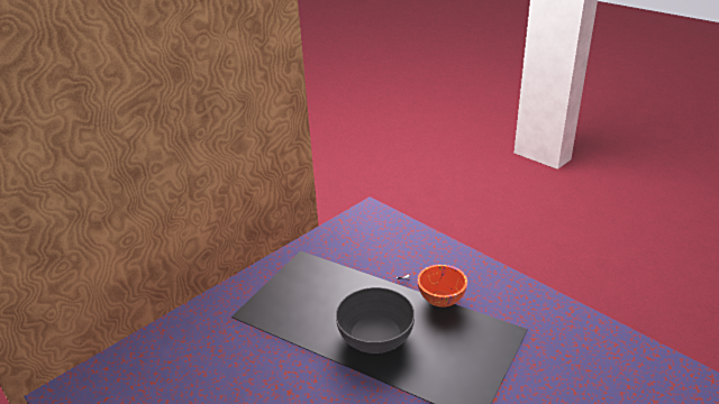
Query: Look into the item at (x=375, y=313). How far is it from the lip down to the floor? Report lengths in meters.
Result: 0.04
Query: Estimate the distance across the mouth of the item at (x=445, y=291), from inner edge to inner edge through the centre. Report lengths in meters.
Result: 0.08
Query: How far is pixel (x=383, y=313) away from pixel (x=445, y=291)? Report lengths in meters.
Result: 0.12
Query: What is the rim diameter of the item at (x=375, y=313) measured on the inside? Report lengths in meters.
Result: 0.12
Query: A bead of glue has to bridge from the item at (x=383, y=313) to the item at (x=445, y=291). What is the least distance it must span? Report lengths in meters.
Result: 0.04
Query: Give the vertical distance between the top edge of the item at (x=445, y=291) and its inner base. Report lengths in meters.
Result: 0.04
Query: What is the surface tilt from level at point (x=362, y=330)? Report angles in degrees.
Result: 0
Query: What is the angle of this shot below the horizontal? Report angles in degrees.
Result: 33
